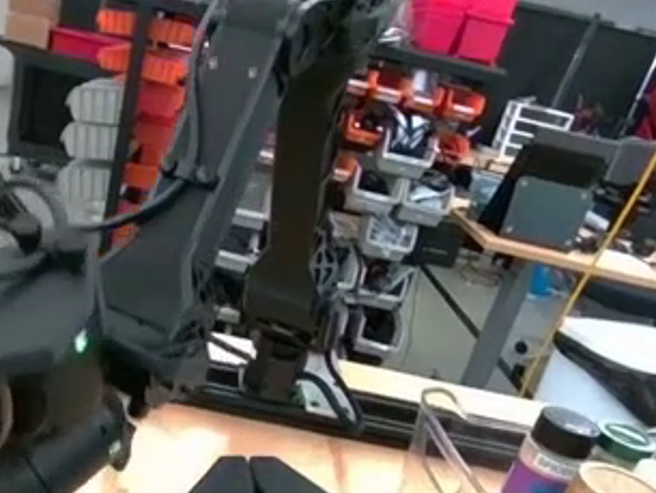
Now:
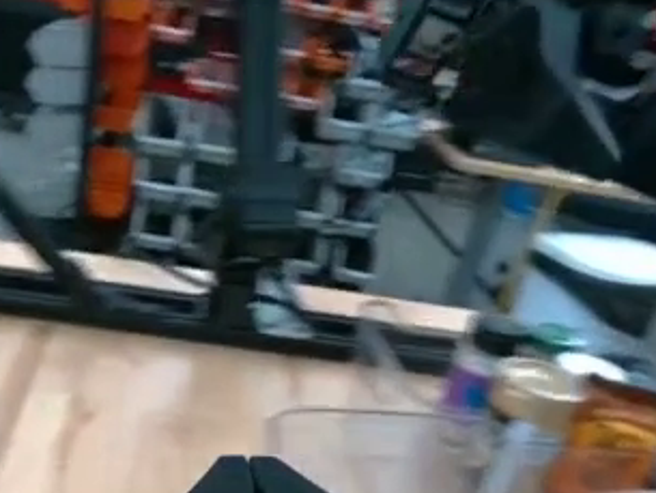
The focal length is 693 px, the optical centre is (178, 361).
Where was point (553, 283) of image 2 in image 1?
[581, 369]
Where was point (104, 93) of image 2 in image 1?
[133, 151]
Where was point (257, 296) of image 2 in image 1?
[305, 373]
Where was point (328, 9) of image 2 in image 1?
[363, 85]
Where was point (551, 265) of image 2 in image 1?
[580, 352]
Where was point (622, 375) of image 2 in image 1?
out of view
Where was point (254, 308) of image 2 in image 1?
[301, 385]
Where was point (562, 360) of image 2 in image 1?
[643, 468]
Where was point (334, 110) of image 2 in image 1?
[362, 181]
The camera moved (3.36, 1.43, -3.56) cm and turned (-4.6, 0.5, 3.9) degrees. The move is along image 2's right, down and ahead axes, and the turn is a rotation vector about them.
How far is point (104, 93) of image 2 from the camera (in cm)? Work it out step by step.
In image 1: (133, 151)
Lens distortion: small
Corrected for the turn = (133, 151) rotated by (4.6, -0.5, -3.9) degrees = (109, 92)
Shift in x = 109 − 104 = 5 px, too small to triangulate
Depth ≈ 251.6 cm
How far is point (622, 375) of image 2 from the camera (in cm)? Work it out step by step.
In image 1: out of view, so can't triangulate
Depth ≈ 52.9 cm
